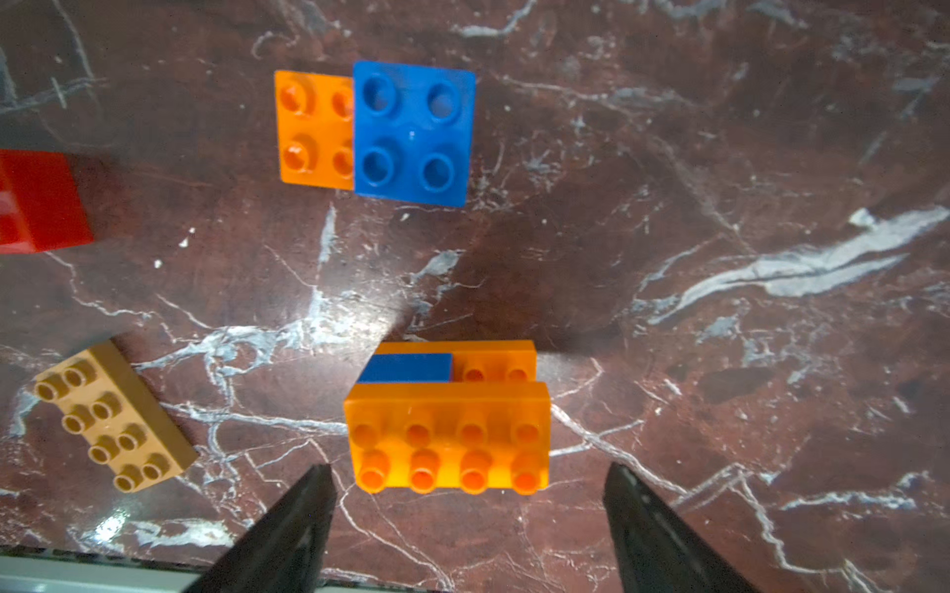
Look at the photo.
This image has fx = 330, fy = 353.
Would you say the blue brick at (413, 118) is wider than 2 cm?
yes
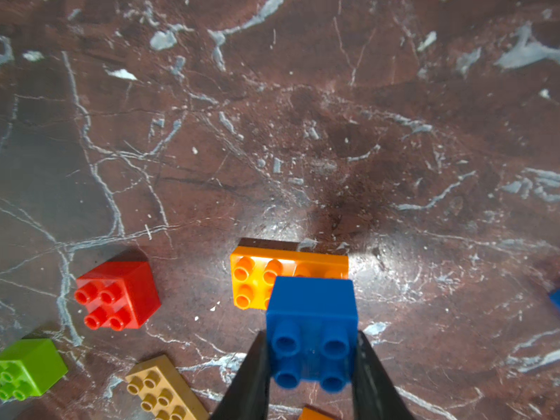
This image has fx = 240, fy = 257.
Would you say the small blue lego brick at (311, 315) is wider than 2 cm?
yes
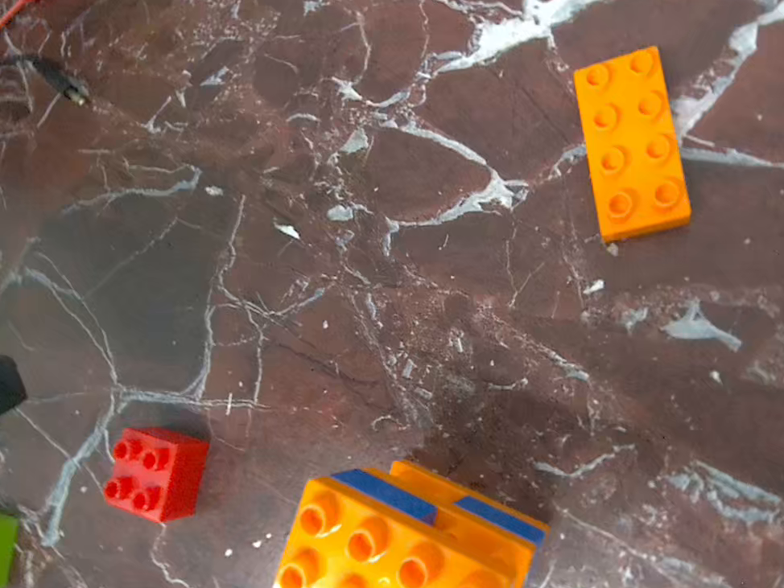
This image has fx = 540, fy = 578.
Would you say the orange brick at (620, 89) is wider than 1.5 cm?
yes
